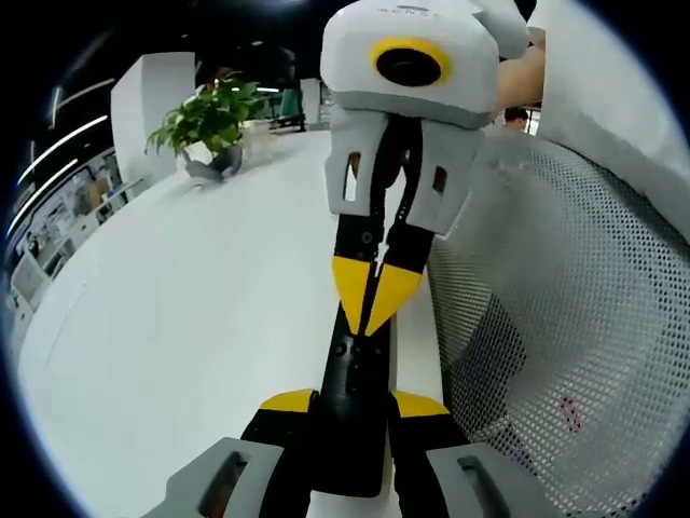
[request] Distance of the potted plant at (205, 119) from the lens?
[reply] 39.5 cm
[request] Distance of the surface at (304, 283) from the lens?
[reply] 20.1 cm
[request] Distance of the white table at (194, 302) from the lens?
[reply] 18.0 cm
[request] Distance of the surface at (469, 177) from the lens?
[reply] 9.5 cm
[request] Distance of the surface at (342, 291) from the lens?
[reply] 12.3 cm
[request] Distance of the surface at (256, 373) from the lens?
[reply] 13.4 cm
